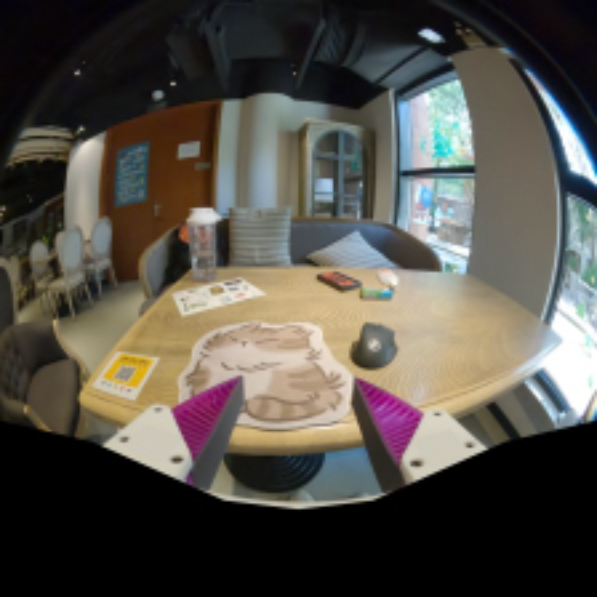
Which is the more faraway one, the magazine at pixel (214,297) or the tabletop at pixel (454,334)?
The magazine is further away.
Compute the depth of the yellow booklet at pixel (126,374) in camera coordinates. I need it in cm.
Depth: 27.9 centimeters.
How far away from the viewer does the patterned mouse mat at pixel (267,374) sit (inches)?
About 12.7 inches from the camera.
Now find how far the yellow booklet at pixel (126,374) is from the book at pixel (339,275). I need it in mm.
Close to 618 millimeters.
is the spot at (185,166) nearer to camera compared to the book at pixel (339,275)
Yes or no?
no
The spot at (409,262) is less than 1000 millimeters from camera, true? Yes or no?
no
